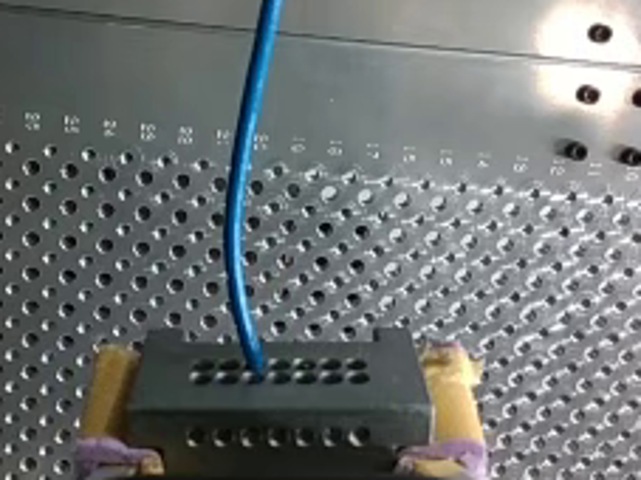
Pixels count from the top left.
> Let me know the depth of the point at <289, 151>. Roughly is fine. Write numbers in words.
Forty-five centimetres.
> Let me know the depth of the point at <345, 159>. Roughly is fine. Write numbers in words.
Forty-five centimetres.
> Let me know the depth of the point at <351, 49>. Roughly is fine. Write numbers in words.
Forty-four centimetres.
> Let me know the depth of the point at <184, 196>. Roughly is fine. Write numbers in words.
Forty-five centimetres.
> Let me know the depth of the point at <63, 441>. Roughly is fine. Write numbers in words.
Forty-nine centimetres.
> Let me know the depth of the point at <537, 94>. Roughly is fine. Write numbers in words.
Forty-five centimetres.
> Tell me the distance from the camera to the point at <484, 35>. Roughly is fine. Write numbers in words.
Forty-four centimetres.
> Measure how far the point at <537, 94> and the point at <484, 35> are from each other. Roughly is fine. Write numbers in words.
Four centimetres.
